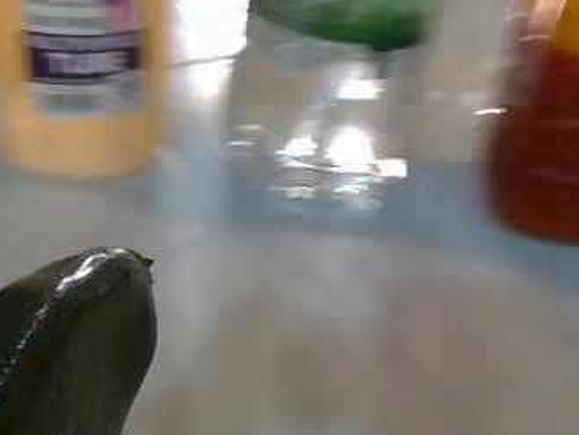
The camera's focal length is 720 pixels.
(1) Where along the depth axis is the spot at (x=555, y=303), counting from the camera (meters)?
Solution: 0.21 meters.
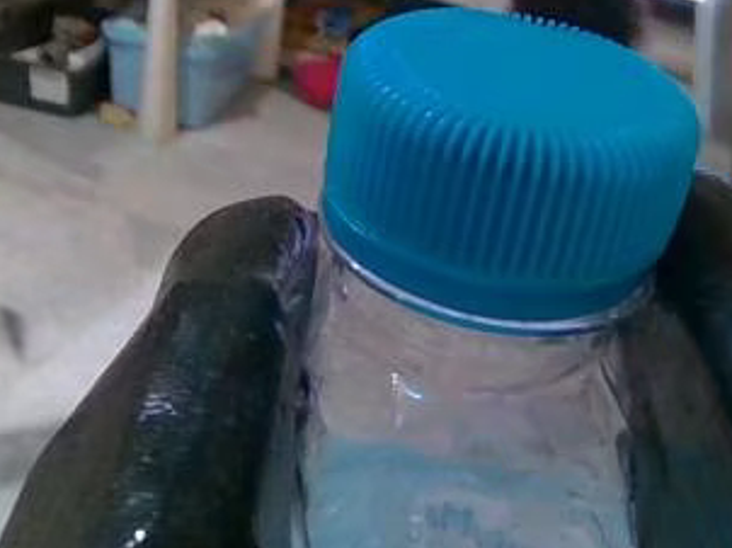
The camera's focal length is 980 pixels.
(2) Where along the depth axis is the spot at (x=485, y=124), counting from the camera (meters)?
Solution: 0.07 meters.
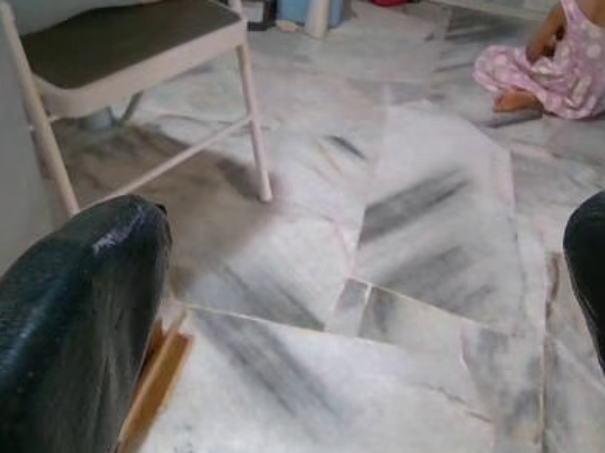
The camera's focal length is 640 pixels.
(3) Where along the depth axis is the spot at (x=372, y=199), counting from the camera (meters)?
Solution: 1.31 meters.
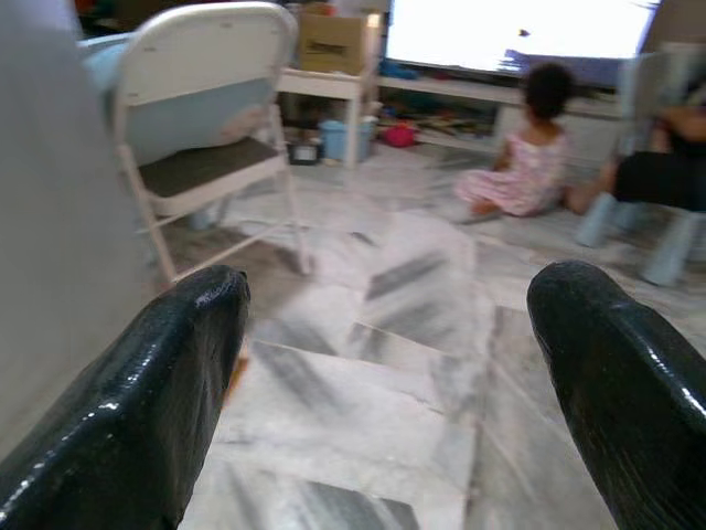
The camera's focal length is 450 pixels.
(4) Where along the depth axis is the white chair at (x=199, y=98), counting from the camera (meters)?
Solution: 0.94 meters.
